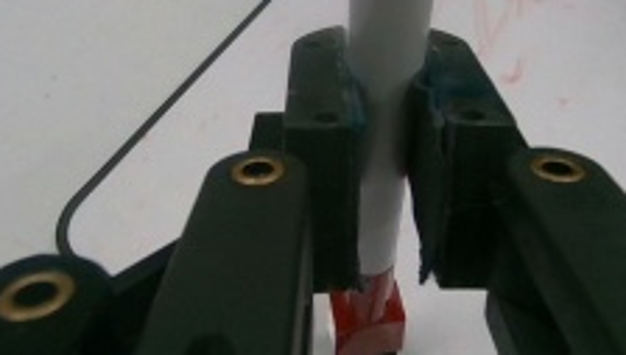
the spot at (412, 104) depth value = 9.4 cm
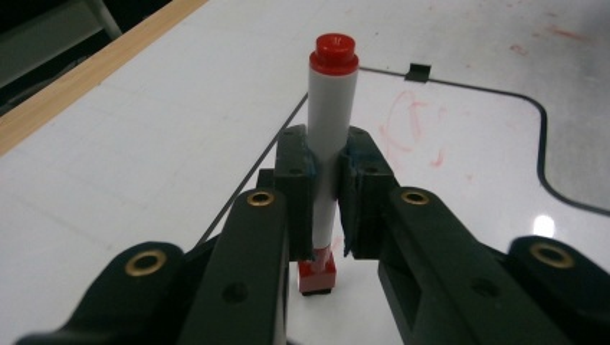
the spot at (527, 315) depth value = 4.1 cm
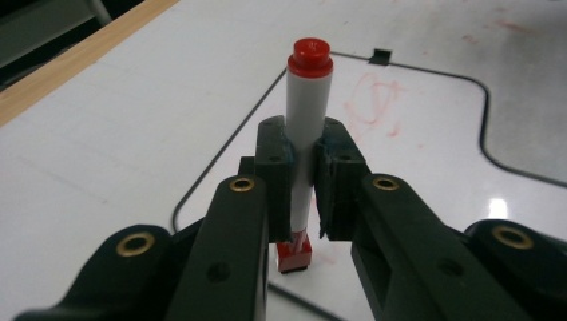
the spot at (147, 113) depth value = 24.7 cm
